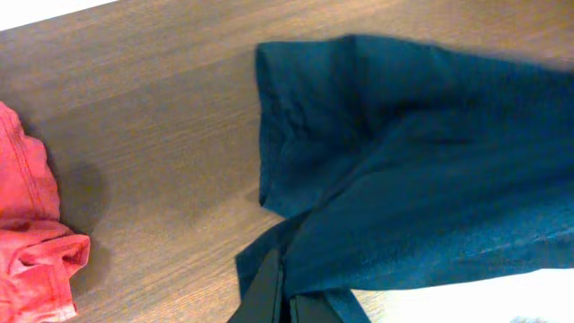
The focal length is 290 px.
Query: In three-dimensional space, how far apart are the spot at pixel (124, 135) and the spot at pixel (464, 31)?
Result: The distance is about 553 millimeters.
Query: Please identify which of the spot at pixel (183, 25) and the spot at pixel (169, 280) is nearest the camera.
Result: The spot at pixel (169, 280) is in front.
Query: What distance separates the spot at pixel (178, 49) from the camera?
Result: 421 millimeters.
Query: Tell me the distance from the viewpoint to the spot at pixel (124, 135).
Result: 384 millimeters, roughly.
